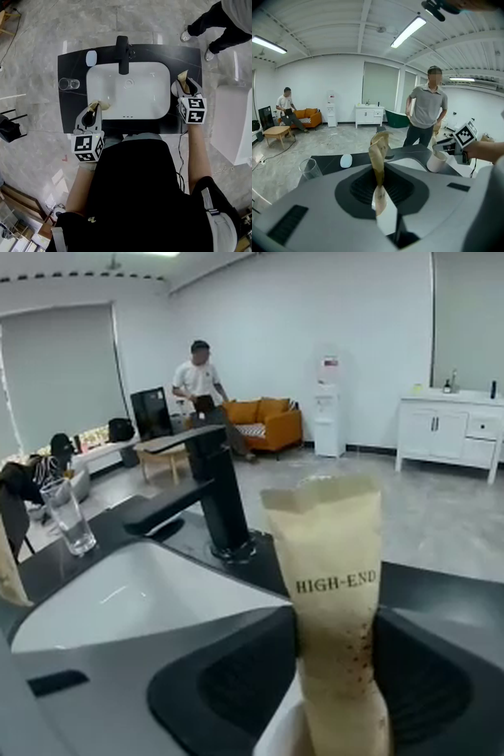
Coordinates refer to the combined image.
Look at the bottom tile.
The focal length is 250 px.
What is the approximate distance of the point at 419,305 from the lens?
1657 mm

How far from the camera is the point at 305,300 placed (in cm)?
239.9

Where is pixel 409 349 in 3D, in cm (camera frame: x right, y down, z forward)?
(151.1, -162.0, 192.7)

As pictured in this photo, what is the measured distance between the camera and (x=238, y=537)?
1.225ft

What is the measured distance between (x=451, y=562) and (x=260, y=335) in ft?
11.116

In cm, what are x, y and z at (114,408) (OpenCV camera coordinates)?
(-230.4, -149.0, 393.5)

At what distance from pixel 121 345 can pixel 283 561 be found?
4.790 m

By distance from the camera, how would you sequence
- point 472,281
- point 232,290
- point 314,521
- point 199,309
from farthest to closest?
point 199,309 > point 232,290 > point 472,281 > point 314,521

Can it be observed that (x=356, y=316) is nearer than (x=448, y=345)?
No

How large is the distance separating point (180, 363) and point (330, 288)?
9.545 feet

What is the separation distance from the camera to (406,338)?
1896 millimetres

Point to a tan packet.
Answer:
[338,649]

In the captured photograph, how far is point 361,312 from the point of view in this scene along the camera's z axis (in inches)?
81.44

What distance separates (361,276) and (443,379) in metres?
1.470

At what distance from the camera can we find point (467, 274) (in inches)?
47.63

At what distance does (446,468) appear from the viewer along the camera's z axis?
1956mm

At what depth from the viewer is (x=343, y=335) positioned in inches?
90.86

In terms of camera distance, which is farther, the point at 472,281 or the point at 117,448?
the point at 117,448
